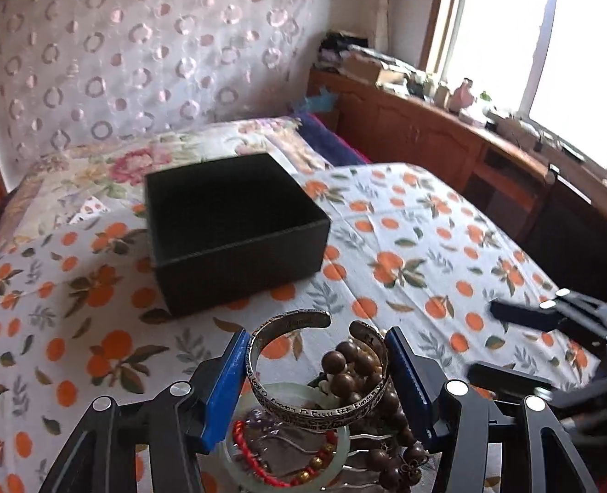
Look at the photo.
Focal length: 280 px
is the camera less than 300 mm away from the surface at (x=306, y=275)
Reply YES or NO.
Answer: YES
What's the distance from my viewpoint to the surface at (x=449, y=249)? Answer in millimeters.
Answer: 293 mm
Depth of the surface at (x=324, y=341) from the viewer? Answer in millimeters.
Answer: 194 mm
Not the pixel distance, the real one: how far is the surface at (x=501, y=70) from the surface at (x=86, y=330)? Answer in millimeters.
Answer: 2075 mm
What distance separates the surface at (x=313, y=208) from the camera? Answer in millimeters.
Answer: 218 mm
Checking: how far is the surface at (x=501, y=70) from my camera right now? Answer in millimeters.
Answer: 1177 mm
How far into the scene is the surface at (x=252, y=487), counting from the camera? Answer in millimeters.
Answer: 96 mm
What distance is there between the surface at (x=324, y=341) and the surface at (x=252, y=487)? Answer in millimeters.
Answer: 115 mm
